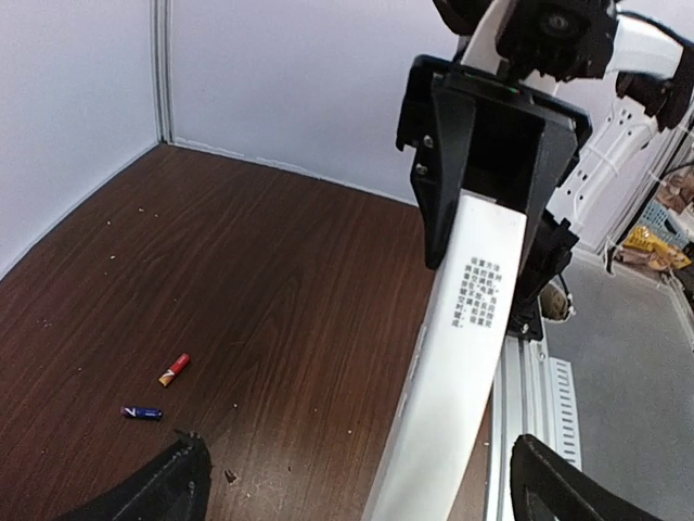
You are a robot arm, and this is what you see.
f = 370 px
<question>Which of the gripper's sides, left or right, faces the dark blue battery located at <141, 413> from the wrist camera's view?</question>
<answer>left</answer>
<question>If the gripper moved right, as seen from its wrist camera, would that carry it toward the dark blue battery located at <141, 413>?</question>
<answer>no</answer>
